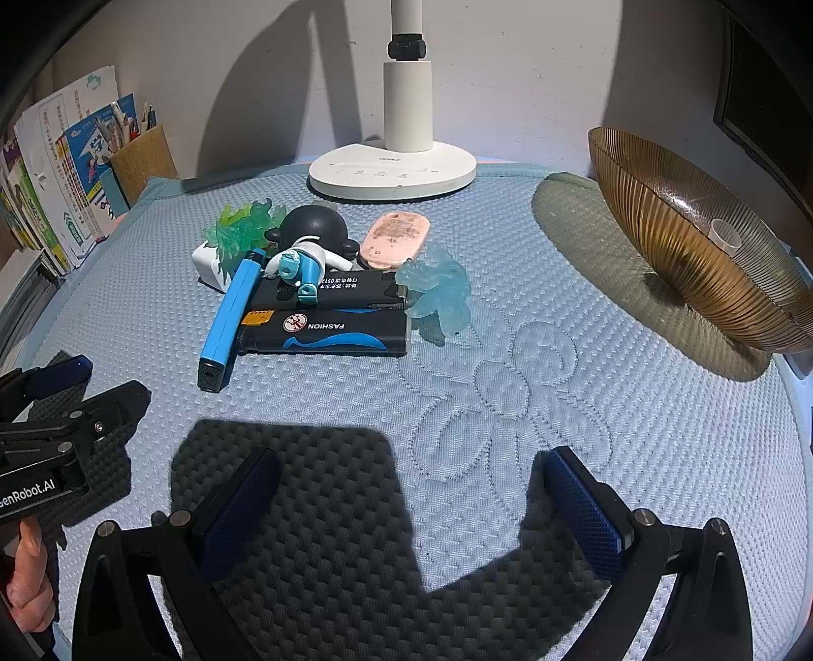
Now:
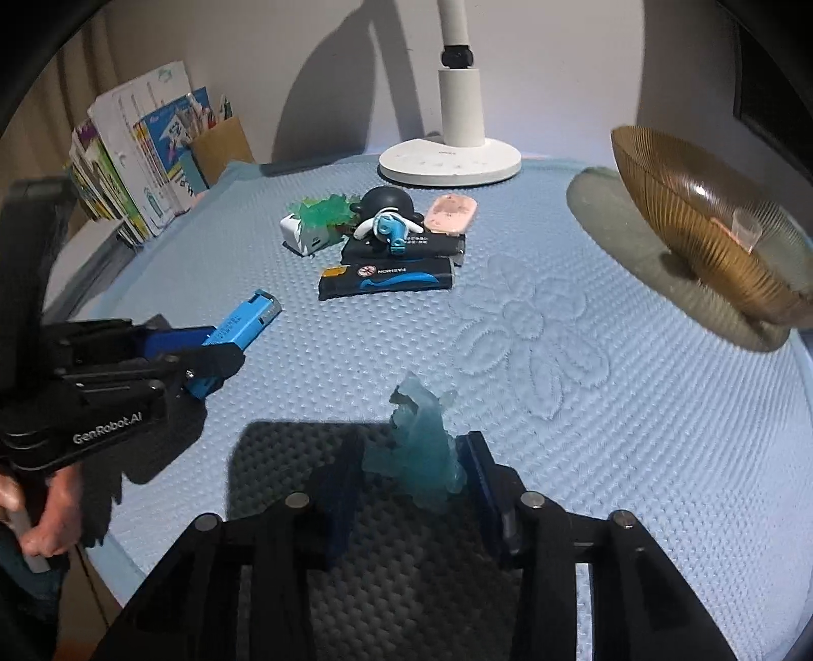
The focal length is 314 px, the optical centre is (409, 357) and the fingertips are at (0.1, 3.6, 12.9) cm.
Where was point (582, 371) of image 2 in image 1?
[581, 454]
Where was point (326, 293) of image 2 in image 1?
[244, 348]
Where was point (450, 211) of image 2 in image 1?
[394, 235]
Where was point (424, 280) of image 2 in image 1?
[363, 345]
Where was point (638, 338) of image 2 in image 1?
[639, 396]
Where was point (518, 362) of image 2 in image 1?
[502, 456]
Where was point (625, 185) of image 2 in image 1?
[604, 196]
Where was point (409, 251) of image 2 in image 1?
[331, 300]
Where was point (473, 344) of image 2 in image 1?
[441, 435]
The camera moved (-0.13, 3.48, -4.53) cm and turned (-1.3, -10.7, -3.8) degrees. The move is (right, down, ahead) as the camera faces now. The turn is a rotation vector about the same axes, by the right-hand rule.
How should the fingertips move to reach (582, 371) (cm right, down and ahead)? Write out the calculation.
Match in image 1: (581, 454)
Lens distortion: too large to triangulate
Estimated depth ≈ 13.9 cm
Right of the camera ≈ 8.6 cm
Down from the camera ≈ 0.7 cm
From the fingertips = (right, down, depth) - fingertips = (8.6, 0.7, 13.9) - (0.1, 3.6, 12.9) = (8.5, -2.9, 1.0) cm
Between the fingers? no
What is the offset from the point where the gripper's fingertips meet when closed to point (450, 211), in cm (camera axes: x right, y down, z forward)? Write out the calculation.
Match in image 1: (394, 235)
Lens distortion: too large to triangulate
Estimated depth ≈ 21.6 cm
Right of the camera ≈ 3.1 cm
Down from the camera ≈ -10.9 cm
From the fingertips = (right, down, depth) - fingertips = (3.1, -10.9, 21.6) - (0.1, 3.6, 12.9) = (3.0, -14.5, 8.7) cm
Between the fingers? no
